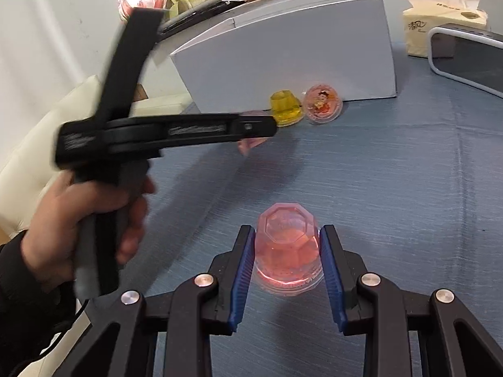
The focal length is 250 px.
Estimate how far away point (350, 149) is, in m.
0.227
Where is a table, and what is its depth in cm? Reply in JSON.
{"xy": [411, 192], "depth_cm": 17.2}
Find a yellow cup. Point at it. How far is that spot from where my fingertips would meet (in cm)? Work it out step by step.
Where the fingertips would meet: at (286, 236), depth ≈ 12.9 cm
Yellow cup: at (286, 109), depth ≈ 28.8 cm
Ahead = object depth - fingertip depth = 28.8 - 12.9 = 15.9 cm
Right of the fingertips ≈ 0.0 cm
Down from the fingertips ≈ -10.5 cm
Distance = sqrt(ahead^2 + right^2 + down^2) = sqrt(15.9^2 + 0.0^2 + (-10.5)^2) = 19.1 cm
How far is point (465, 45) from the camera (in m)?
0.215
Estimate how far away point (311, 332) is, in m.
0.125
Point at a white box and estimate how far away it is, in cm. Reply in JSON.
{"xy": [290, 54], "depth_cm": 26.4}
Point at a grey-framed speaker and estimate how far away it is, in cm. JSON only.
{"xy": [478, 61], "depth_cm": 21.0}
